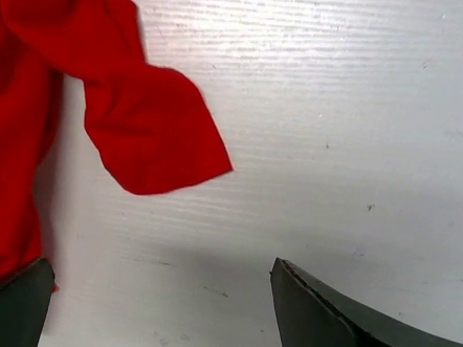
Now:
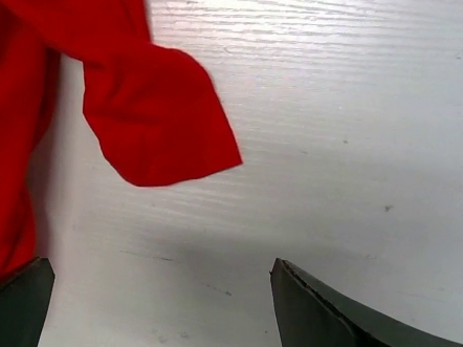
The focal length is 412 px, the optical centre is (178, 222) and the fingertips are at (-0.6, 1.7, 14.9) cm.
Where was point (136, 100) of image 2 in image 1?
[132, 114]
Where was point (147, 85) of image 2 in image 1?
[142, 100]
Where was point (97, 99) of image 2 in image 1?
[97, 114]
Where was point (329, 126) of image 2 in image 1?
[311, 132]
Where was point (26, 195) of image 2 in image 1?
[33, 207]
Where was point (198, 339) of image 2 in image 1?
[198, 340]
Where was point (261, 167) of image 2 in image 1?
[250, 173]
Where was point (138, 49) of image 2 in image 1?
[134, 68]
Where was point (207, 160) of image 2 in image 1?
[200, 168]
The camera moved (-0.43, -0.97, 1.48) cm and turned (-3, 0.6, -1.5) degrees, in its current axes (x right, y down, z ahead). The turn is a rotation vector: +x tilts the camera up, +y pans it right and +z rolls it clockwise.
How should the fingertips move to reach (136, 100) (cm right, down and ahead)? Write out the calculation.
In image 1: (132, 114)
Lens distortion: small
With the camera's turn undone = (132, 114) rotated by (3, -0.6, 1.5) degrees = (130, 89)
Parallax in y = 89 − 100 = -11 px
Pixels from centre = 89 − 222 = -133 px
Depth = (focal length × move down − pixels from centre × move ahead) ÷ parallax = (412 × (-0.97) − (-133) × 1.48) ÷ (-11) = (-399.64 − (-196.84)) ÷ (-11) = -202.8 ÷ (-11) = 18.4 cm
Right of the camera = (x − centre x) × depth ÷ focal length = (136 − 178) × 18.4 ÷ 412 = -1.9 cm
Down from the camera = (y − centre y) × depth ÷ focal length = (100 − 222) × 18.4 ÷ 412 = -5.4 cm
Offset = (right, down, depth) − fingertips = (-1.9, -5.4, 18.4) − (-0.6, 1.7, 14.9) = (-1.3, -7.1, 3.5) cm
Between the fingers? no
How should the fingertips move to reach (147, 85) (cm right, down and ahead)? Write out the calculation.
In image 1: (142, 100)
Lens distortion: small
With the camera's turn undone = (142, 100) rotated by (3, -0.6, 1.5) degrees = (141, 75)
Parallax in y = 75 − 85 = -10 px
Pixels from centre = 75 − 222 = -147 px
Depth = (focal length × move down − pixels from centre × move ahead) ÷ parallax = (412 × (-0.97) − (-147) × 1.48) ÷ (-10) = (-399.64 − (-217.56)) ÷ (-10) = -182.08 ÷ (-10) = 18.2 cm
Right of the camera = (x − centre x) × depth ÷ focal length = (147 − 178) × 18.2 ÷ 412 = -1.4 cm
Down from the camera = (y − centre y) × depth ÷ focal length = (85 − 222) × 18.2 ÷ 412 = -6.1 cm
Offset = (right, down, depth) − fingertips = (-1.4, -6.1, 18.2) − (-0.6, 1.7, 14.9) = (-0.8, -7.8, 3.3) cm
Between the fingers? no
